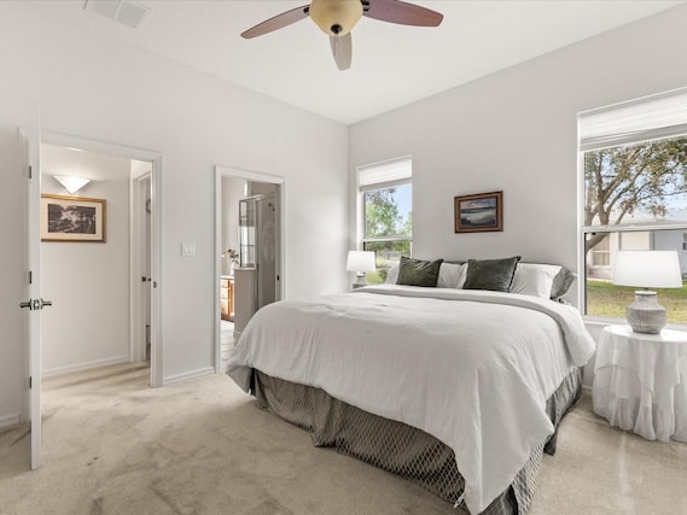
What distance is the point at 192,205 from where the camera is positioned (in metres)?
3.59

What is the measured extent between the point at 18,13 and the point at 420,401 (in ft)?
12.2

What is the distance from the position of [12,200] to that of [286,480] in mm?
2634

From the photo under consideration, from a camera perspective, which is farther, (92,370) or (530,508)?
(92,370)

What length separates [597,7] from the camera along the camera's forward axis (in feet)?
8.99

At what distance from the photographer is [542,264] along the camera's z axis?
3.30 metres

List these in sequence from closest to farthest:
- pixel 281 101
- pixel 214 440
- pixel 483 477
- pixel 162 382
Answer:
pixel 483 477 < pixel 214 440 < pixel 162 382 < pixel 281 101

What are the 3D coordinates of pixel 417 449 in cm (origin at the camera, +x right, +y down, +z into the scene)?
(36, 94, 181)

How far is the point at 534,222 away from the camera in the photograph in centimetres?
348

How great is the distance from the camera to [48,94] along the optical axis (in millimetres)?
2799

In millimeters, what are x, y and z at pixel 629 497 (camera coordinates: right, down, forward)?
(1323, 1110, 1697)

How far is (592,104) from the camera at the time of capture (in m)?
3.14

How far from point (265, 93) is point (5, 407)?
3.58 metres

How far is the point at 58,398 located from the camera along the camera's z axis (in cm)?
297

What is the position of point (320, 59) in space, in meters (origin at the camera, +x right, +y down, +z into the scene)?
(-0.21, -1.86, 3.49)

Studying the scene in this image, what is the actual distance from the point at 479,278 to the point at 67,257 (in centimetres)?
392

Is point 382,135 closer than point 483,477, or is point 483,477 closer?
point 483,477

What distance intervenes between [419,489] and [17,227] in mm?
3085

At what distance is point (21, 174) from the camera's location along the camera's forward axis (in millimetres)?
2660

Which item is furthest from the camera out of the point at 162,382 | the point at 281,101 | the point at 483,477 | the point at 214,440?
the point at 281,101

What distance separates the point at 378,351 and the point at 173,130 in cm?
288

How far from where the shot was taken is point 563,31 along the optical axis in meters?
3.05

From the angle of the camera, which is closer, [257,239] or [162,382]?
[162,382]
